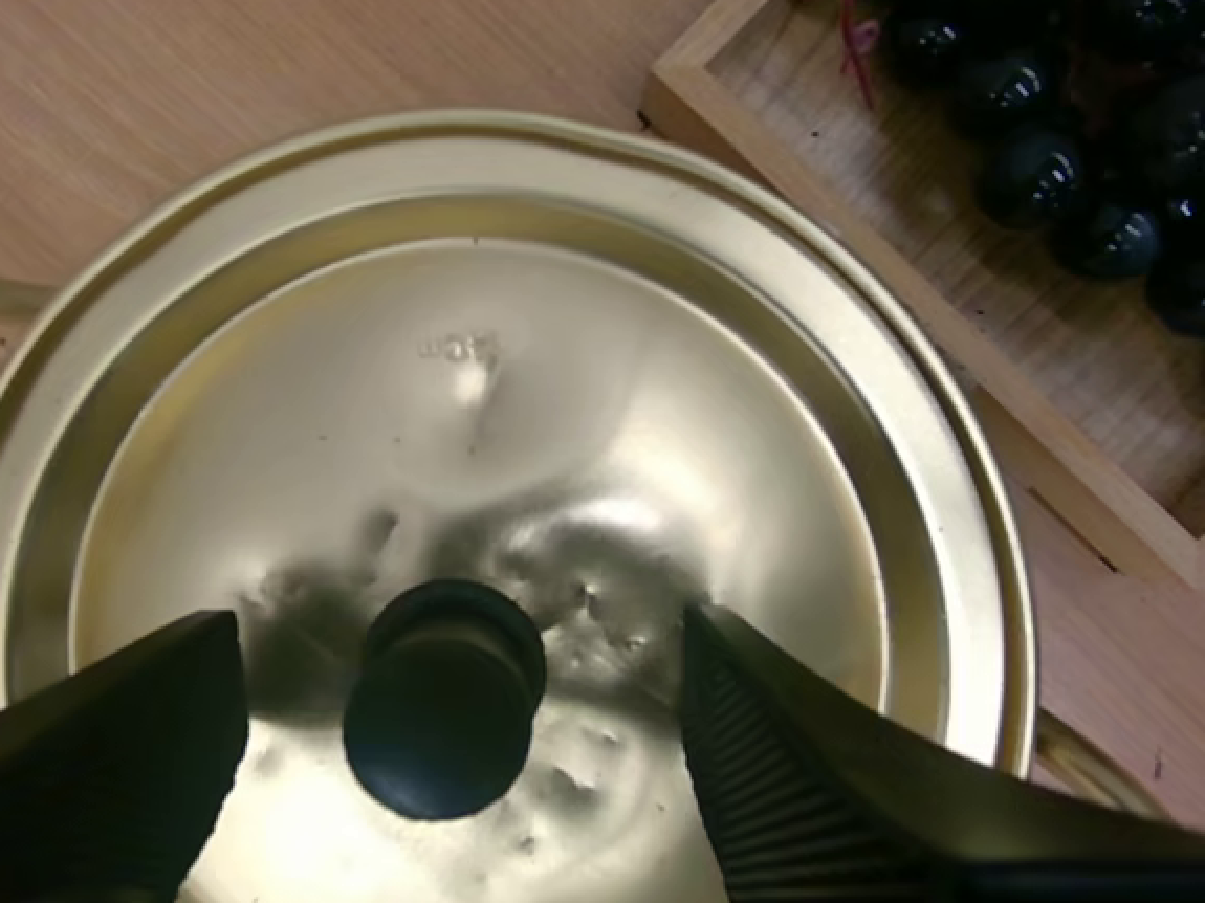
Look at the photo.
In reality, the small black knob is 2.4 cm wide.
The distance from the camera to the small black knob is 10.6 cm.
